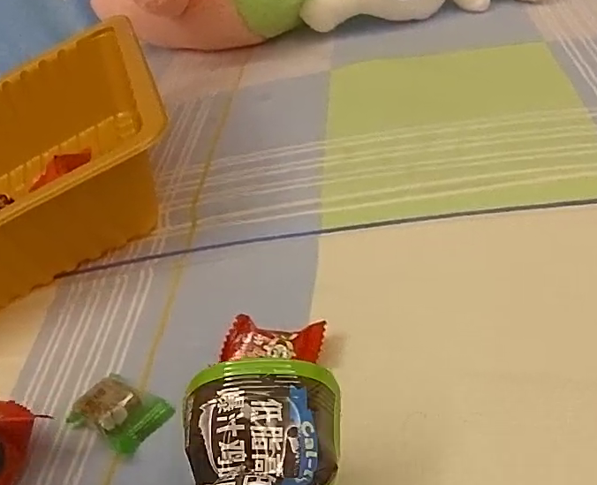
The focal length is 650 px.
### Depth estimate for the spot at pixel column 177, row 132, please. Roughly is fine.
45 cm

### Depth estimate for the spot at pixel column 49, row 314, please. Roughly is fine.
34 cm

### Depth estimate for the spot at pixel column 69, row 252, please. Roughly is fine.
35 cm

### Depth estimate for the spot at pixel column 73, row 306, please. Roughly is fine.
34 cm

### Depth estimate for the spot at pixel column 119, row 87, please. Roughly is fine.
47 cm

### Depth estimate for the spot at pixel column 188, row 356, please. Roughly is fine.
28 cm

